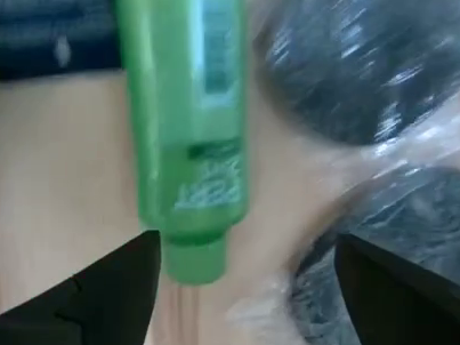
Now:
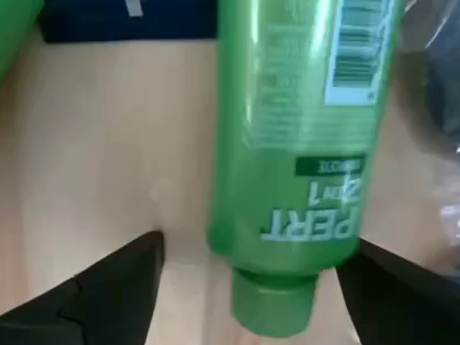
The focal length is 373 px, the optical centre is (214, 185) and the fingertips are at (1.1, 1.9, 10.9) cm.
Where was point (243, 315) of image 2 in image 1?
[174, 271]
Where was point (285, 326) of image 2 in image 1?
[207, 273]
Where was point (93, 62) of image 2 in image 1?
[35, 98]
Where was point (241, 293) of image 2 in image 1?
[169, 253]
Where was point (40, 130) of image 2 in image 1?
[0, 152]
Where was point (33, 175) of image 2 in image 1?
out of view
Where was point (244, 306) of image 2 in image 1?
[174, 264]
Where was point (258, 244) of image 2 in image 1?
[173, 212]
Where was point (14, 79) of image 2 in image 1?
out of view
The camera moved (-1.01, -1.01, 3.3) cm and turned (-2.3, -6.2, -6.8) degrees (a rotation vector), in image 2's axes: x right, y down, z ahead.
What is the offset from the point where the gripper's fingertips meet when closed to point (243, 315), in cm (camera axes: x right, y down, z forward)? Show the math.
In image 1: (174, 271)
Lens distortion: small
With the camera's turn undone = (174, 271) rotated by (2.3, 6.2, 6.8) degrees = (206, 252)
Parallax in y = 252 - 315 = -63 px
Pixels from centre = 252 - 185 = 67 px
Depth = (focal length * move down - pixels from centre * move ahead) / parallax = (373 * (-1.01) - 67 * 3.3) / (-63) = (-376.73 - 221.1) / (-63) = -597.83 / (-63) = 9.5 cm
Right of the camera = (x - centre x) * depth / focal length = (243 - 214) * 9.5 / 373 = 0.7 cm
Down from the camera = (y - centre y) * depth / focal length = (315 - 185) * 9.5 / 373 = 3.3 cm
Offset = (right, down, depth) - fingertips = (0.7, 3.3, 9.5) - (1.1, 1.9, 10.9) = (-0.4, 1.4, -1.4) cm
Between the fingers? yes
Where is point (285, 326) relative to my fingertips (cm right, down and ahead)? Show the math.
In image 1: (207, 273)
Lens distortion: small
With the camera's turn undone = (207, 273) rotated by (2.3, 6.2, 6.8) degrees = (238, 258)
Parallax in y = 258 - 326 = -68 px
Pixels from centre = 258 - 185 = 73 px
Depth = (focal length * move down - pixels from centre * move ahead) / parallax = (373 * (-1.01) - 73 * 3.3) / (-68) = (-376.73 - 240.9) / (-68) = -617.63 / (-68) = 9.1 cm
Right of the camera = (x - centre x) * depth / focal length = (285 - 214) * 9.1 / 373 = 1.7 cm
Down from the camera = (y - centre y) * depth / focal length = (326 - 185) * 9.1 / 373 = 3.4 cm
Offset = (right, down, depth) - fingertips = (1.7, 3.4, 9.1) - (1.1, 1.9, 10.9) = (0.6, 1.5, -1.8) cm
Between the fingers? yes
